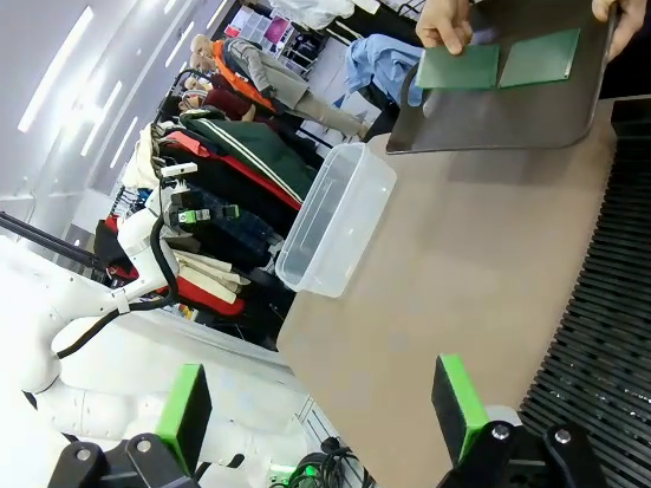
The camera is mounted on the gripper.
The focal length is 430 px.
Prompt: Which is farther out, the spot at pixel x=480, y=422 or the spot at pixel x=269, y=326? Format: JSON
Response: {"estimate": "spot at pixel x=269, y=326"}

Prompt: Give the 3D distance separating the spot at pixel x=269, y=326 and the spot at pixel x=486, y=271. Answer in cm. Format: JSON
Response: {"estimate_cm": 193.1}

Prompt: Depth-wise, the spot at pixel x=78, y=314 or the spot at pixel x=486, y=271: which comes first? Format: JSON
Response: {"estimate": "spot at pixel x=486, y=271"}

